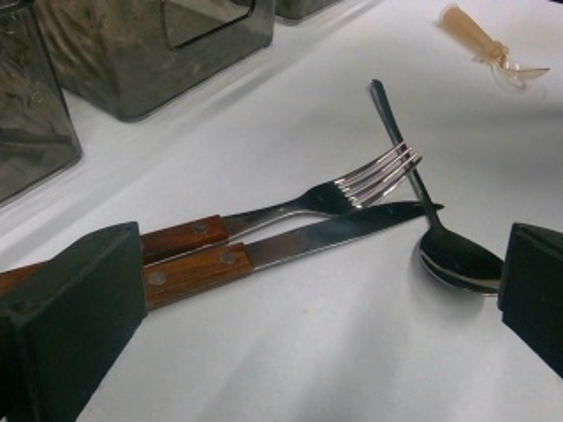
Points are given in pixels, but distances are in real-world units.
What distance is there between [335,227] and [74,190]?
4.97 inches

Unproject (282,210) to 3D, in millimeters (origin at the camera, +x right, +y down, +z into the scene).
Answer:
(0, 0, 183)

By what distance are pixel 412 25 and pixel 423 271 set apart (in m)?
0.285

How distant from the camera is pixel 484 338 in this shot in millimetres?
153

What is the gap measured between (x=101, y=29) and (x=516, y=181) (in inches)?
9.37

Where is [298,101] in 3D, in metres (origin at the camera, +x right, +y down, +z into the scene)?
(0.011, -0.073, 0.255)

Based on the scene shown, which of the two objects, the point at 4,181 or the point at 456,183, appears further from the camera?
the point at 456,183

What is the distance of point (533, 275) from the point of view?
75mm

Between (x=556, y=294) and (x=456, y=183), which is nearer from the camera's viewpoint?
(x=556, y=294)

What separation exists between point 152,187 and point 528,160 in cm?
22.4

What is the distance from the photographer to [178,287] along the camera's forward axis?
0.478 ft

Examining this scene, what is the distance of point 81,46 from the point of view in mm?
200

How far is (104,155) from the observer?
0.665 feet

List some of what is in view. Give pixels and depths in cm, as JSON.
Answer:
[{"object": "pale-handled utensil", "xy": [488, 46], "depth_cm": 33.2}, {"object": "wood-handled fork", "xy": [301, 206], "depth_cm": 18.6}]

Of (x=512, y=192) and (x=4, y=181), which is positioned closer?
(x=4, y=181)

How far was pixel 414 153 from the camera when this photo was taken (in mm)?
228

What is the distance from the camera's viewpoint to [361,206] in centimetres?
19.3

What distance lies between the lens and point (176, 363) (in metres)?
0.136
